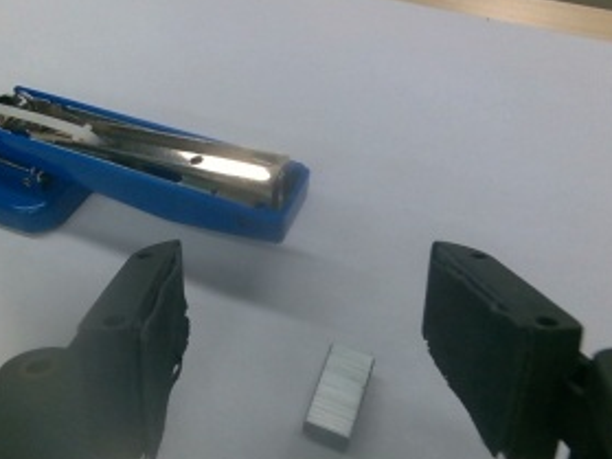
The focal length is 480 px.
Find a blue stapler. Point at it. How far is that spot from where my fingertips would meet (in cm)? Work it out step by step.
Where the fingertips would meet: at (300, 273), depth ≈ 11.2 cm
Blue stapler: at (3, 154), depth ≈ 16.4 cm
Ahead = object depth − fingertip depth = 16.4 − 11.2 = 5.2 cm
Right of the fingertips ≈ -9.9 cm
Down from the fingertips ≈ -3.8 cm
Straight-line distance = √(ahead² + right² + down²) = √(5.2² + (-9.9)² + (-3.8)²) = 11.8 cm
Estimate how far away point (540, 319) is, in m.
0.068
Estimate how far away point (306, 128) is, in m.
0.209
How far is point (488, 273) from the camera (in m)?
0.081
